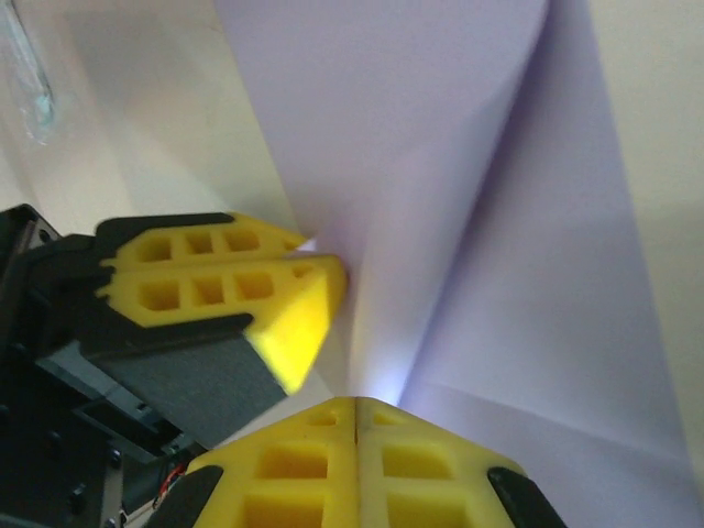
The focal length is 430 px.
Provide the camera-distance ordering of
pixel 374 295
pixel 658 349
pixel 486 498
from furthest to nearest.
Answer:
pixel 374 295 > pixel 658 349 > pixel 486 498

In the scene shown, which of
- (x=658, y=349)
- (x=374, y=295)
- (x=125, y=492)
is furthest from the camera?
(x=125, y=492)

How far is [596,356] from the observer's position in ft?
0.288

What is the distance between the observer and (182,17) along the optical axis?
156 mm

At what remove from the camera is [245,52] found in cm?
13.7

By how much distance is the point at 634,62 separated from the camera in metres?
0.067

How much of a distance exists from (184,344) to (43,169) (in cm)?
49.5

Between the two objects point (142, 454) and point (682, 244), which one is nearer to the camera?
point (682, 244)

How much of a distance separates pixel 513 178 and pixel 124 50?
20.1 centimetres

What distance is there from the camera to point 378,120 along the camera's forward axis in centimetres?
10.8

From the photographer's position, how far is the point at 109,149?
0.272m

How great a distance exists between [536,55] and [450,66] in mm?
18

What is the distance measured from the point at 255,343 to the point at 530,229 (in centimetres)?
6.9

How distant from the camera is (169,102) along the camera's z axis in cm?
18.8

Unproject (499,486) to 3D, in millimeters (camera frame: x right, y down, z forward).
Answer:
(21, 31, 59)

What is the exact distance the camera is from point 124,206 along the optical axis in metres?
0.294

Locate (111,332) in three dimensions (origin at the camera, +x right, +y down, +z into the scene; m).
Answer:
(-0.056, 0.016, 0.101)

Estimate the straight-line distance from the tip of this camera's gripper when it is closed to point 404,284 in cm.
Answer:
3.9

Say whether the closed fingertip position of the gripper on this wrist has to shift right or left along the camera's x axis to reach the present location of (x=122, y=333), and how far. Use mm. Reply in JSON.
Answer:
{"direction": "left", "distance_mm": 55}

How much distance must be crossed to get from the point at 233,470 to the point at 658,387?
0.255ft

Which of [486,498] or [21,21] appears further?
[21,21]

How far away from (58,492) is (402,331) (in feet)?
0.302

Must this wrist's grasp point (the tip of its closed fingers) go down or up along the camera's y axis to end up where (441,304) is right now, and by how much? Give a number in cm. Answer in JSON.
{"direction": "up", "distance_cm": 2.3}

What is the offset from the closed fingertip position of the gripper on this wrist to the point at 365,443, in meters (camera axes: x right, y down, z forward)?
(0.001, -0.004, -0.024)

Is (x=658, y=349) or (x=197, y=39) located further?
(x=197, y=39)

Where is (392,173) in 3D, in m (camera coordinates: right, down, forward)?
(0.011, -0.023, 0.110)

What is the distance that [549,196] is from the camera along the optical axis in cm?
8.3
